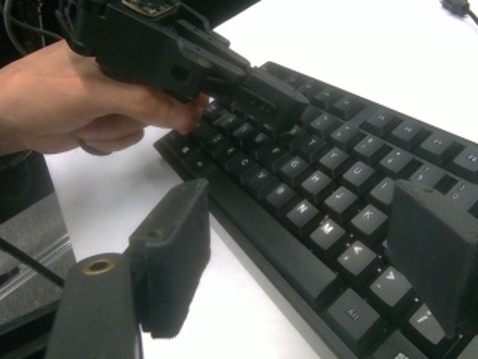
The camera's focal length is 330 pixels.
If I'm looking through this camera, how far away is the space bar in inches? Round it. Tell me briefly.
6 inches or so.
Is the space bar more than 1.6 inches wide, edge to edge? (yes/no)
No.
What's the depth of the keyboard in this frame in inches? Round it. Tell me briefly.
Close to 8 inches.
